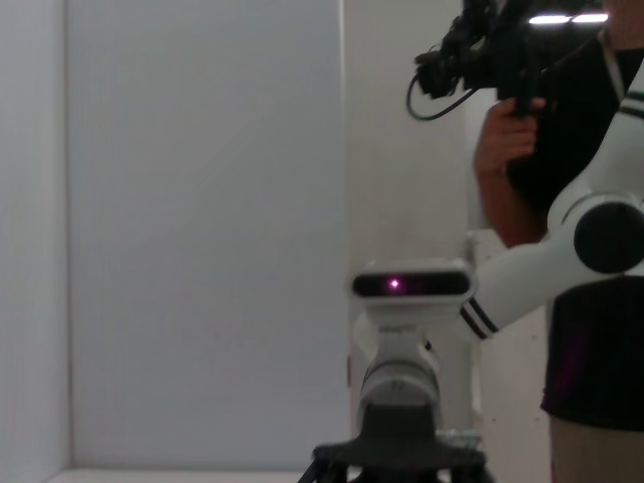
The depth of the person at pixel 594,332 is 81.3 cm.
The straight-line distance between the spot at 573,162 and the person at pixel 594,332 is 25.8 cm.
The camera depth at the spot at 59,150 is 80.9 cm.
The z-distance from the camera to the spot at 126,91 is 82.7 cm.
The image puts the spot at 408,215 at a depth of 158.3 cm.
Going straight from the spot at 15,150 to the spot at 146,48 covers 22.6 cm.
The spot at 444,196 lies at roughly 158.8 cm from the camera.
In this image, the depth of the spot at 146,48 is roughly 82.9 cm.
